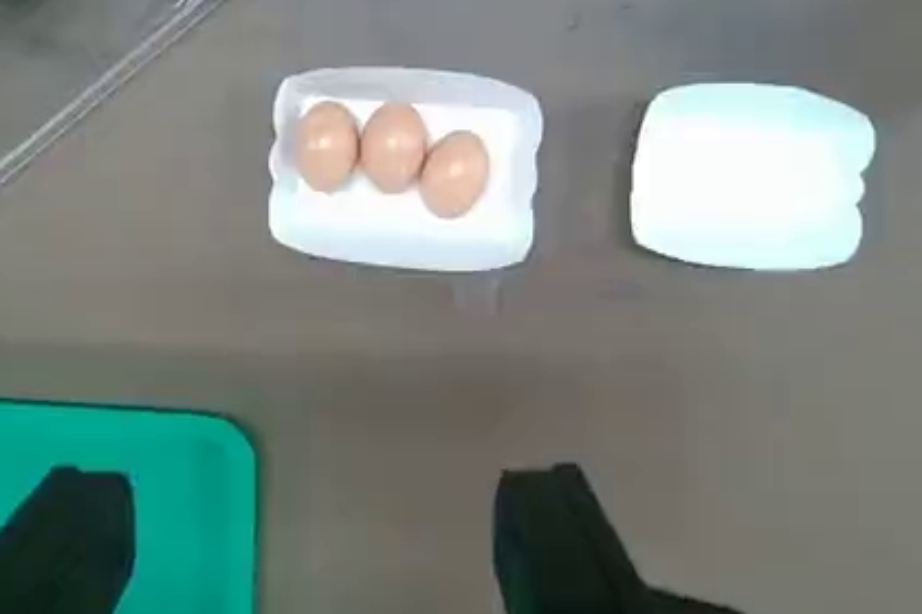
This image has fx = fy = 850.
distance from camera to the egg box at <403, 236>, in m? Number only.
0.562

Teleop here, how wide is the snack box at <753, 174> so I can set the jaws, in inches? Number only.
5.8

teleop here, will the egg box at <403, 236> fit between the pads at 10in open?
Yes

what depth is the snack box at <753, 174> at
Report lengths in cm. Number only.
54.3

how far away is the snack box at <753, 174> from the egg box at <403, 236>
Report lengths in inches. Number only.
9.0

